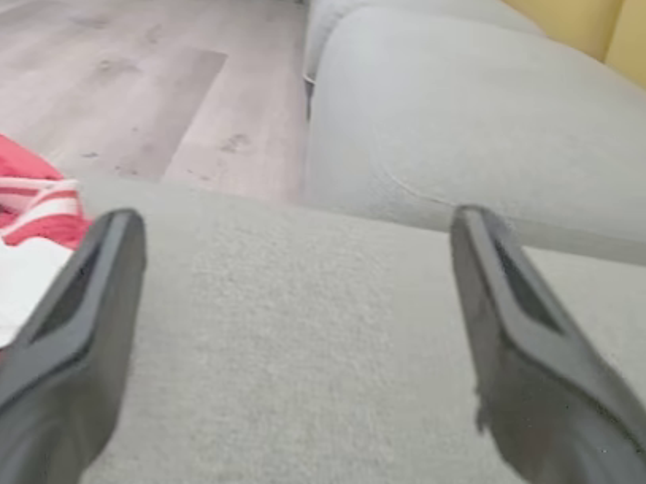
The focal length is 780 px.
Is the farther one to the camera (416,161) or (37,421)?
(416,161)

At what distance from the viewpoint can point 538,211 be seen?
706mm

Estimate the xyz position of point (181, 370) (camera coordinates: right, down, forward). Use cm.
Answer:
(-5.6, 5.1, 31.3)

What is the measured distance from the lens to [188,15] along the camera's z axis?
2.907m

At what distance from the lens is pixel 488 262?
0.097 m

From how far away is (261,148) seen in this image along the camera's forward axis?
1.719 metres

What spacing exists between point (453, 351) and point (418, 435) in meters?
0.067

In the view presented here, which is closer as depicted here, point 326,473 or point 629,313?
point 326,473

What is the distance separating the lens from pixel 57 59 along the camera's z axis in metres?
2.003

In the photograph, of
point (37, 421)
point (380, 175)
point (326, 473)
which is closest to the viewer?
point (37, 421)

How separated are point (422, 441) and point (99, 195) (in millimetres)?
246

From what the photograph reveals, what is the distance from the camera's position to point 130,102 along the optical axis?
5.960 ft

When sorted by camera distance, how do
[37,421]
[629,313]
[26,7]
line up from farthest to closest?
[26,7] > [629,313] > [37,421]

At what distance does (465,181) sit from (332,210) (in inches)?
6.02

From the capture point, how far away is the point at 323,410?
1.016ft

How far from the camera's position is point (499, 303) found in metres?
0.089

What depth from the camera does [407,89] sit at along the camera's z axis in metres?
0.965

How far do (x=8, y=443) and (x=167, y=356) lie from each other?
0.255 meters

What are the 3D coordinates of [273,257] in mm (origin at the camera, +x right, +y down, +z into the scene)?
(-27, 8, 420)

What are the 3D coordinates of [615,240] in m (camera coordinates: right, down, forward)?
(0.260, -0.002, 0.703)

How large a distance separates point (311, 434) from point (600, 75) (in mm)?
1161

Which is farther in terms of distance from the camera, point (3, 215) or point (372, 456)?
point (3, 215)

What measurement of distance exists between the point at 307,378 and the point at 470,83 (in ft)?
2.484
